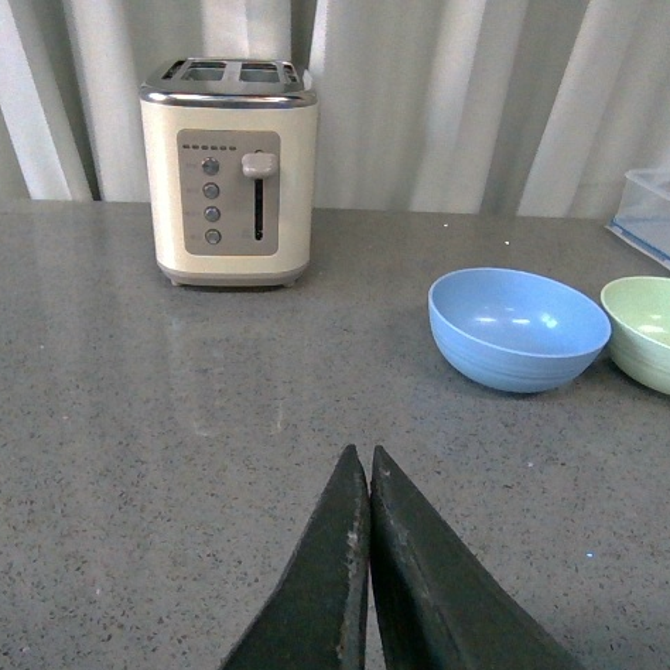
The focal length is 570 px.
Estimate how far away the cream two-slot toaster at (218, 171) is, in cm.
49.0
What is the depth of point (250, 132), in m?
0.455
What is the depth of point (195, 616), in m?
0.267
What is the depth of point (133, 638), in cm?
25.7
